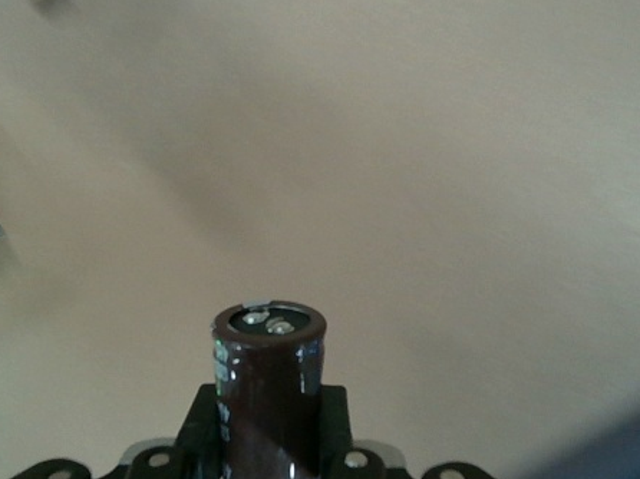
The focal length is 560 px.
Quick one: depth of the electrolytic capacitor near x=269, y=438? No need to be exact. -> 5 in.
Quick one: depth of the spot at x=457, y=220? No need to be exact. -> 10 in.
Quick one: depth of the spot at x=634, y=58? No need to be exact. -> 9 in.
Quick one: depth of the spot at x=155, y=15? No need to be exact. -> 10 in.
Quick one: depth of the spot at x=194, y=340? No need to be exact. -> 12 in.
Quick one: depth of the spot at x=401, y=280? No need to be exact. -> 11 in.
